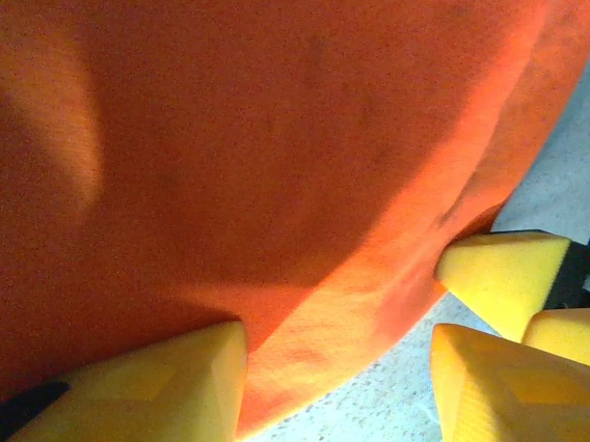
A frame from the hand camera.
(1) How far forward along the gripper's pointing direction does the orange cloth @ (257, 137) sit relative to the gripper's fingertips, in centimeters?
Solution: Approx. 1.2 cm.
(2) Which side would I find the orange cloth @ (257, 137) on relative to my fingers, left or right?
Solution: Looks like left.
